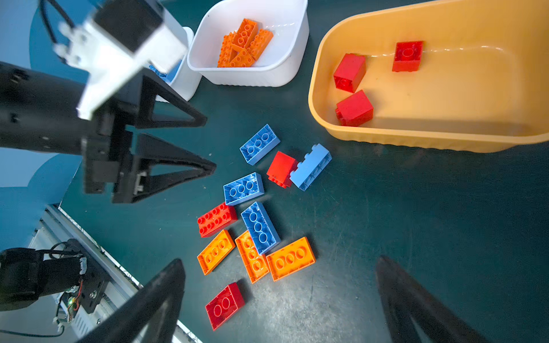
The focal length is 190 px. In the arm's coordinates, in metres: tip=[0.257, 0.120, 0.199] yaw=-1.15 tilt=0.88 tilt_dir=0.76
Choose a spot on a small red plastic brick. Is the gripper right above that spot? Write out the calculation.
Small red plastic brick: pixel (227, 303)
Going straight down, the gripper lands at: (327, 253)
Gap right in the image: about -0.147 m
Gap up in the image: about -0.067 m
Image right, in the arm's axes = (cos(yaw), sin(yaw)) = (cos(-1.15), sin(-1.15)) = (0.408, -0.913)
Image up, in the arm's axes = (-sin(yaw), cos(yaw)) = (0.913, 0.408)
Move = gap right * image right + gap up * image up = -0.147 * (0.408, -0.913) + (-0.067) * (0.913, 0.408) = (-0.121, 0.107) m
Target = tip + move = (0.257, 0.120) + (-0.121, 0.107) = (0.136, 0.227) m
Distance to move = sqrt((-0.121)^2 + 0.107^2) = 0.162 m
Lined up (within 0.02 m)? 0.162 >= 0.02, so no
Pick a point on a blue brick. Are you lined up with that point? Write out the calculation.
Blue brick: pixel (309, 168)
Going straight down, the gripper lands at: (327, 253)
Gap right in the image: about -0.011 m
Gap up in the image: about 0.106 m
Image right, in the arm's axes = (cos(yaw), sin(yaw)) = (cos(-1.15), sin(-1.15)) = (0.408, -0.913)
Image up, in the arm's axes = (-sin(yaw), cos(yaw)) = (0.913, 0.408)
Move = gap right * image right + gap up * image up = -0.011 * (0.408, -0.913) + 0.106 * (0.913, 0.408) = (0.092, 0.053) m
Target = tip + move = (0.257, 0.120) + (0.092, 0.053) = (0.349, 0.173) m
Distance to move = sqrt(0.092^2 + 0.053^2) = 0.106 m
Lined up (within 0.02 m)? 0.106 >= 0.02, so no
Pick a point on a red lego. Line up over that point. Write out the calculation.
Red lego: pixel (355, 109)
Going straight down, the gripper lands at: (327, 253)
Gap right in the image: about 0.059 m
Gap up in the image: about 0.180 m
Image right, in the arm's axes = (cos(yaw), sin(yaw)) = (cos(-1.15), sin(-1.15)) = (0.408, -0.913)
Image up, in the arm's axes = (-sin(yaw), cos(yaw)) = (0.913, 0.408)
Move = gap right * image right + gap up * image up = 0.059 * (0.408, -0.913) + 0.180 * (0.913, 0.408) = (0.188, 0.020) m
Target = tip + move = (0.257, 0.120) + (0.188, 0.020) = (0.445, 0.140) m
Distance to move = sqrt(0.188^2 + 0.020^2) = 0.189 m
Lined up before the move (within 0.02 m)? 0.189 >= 0.02, so no
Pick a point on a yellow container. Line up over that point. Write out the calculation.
Yellow container: pixel (471, 103)
Going straight down, the gripper lands at: (327, 253)
Gap right in the image: about 0.196 m
Gap up in the image: about 0.171 m
Image right, in the arm's axes = (cos(yaw), sin(yaw)) = (cos(-1.15), sin(-1.15)) = (0.408, -0.913)
Image up, in the arm's axes = (-sin(yaw), cos(yaw)) = (0.913, 0.408)
Move = gap right * image right + gap up * image up = 0.196 * (0.408, -0.913) + 0.171 * (0.913, 0.408) = (0.236, -0.109) m
Target = tip + move = (0.257, 0.120) + (0.236, -0.109) = (0.493, 0.011) m
Distance to move = sqrt(0.236^2 + (-0.109)^2) = 0.260 m
Lined up before the move (within 0.02 m)? 0.260 >= 0.02, so no
